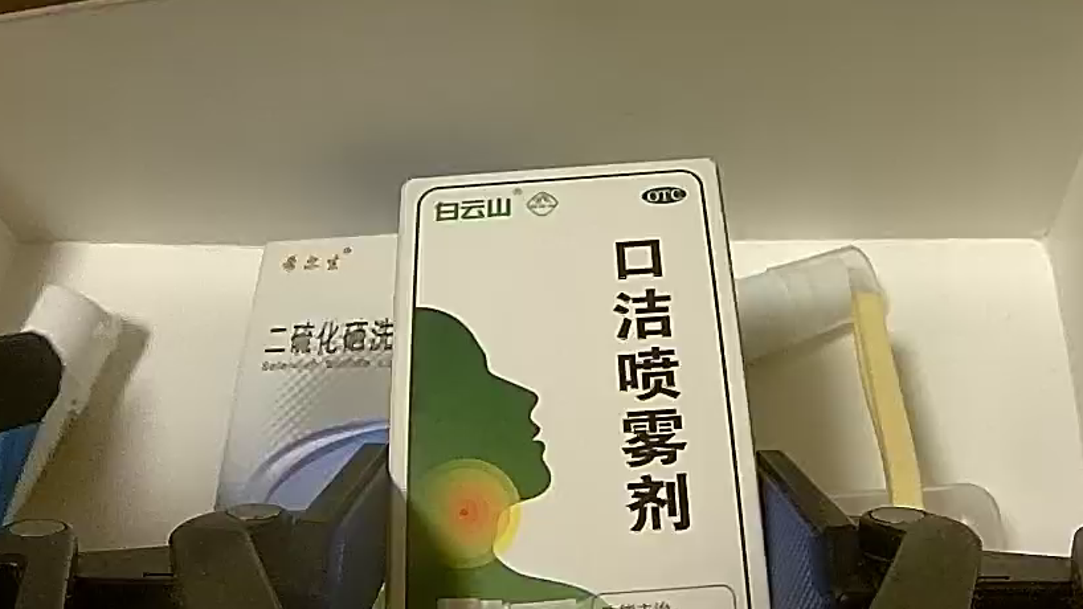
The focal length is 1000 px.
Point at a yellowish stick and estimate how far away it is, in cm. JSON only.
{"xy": [882, 377], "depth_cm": 23.5}
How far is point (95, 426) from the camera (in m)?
0.27
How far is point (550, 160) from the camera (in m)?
0.25
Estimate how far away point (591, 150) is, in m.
0.25
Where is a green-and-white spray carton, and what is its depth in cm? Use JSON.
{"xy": [577, 377], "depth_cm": 13.6}
